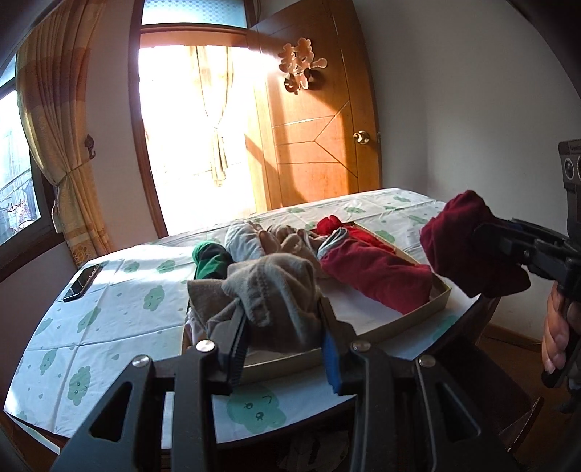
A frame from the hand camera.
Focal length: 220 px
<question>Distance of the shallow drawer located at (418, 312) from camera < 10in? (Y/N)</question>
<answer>Y</answer>
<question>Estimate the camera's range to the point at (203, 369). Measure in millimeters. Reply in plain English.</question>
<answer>The camera sees the point at (203, 369) at a depth of 66mm.</answer>
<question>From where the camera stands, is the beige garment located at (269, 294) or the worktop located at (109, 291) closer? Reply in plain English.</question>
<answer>Comparing the beige garment located at (269, 294) with the worktop located at (109, 291), the nearer to the camera is the beige garment.</answer>
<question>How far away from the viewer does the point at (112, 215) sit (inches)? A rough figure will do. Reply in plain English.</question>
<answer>Measured from the camera, the point at (112, 215) is 34in away.</answer>
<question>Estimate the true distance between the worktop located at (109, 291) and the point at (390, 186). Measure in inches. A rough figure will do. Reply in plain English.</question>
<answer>The Euclidean distance from the worktop located at (109, 291) to the point at (390, 186) measures 45in.</answer>
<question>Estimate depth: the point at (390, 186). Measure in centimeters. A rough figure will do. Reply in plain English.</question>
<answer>From the viewpoint of this photo, the point at (390, 186) is 97cm away.</answer>
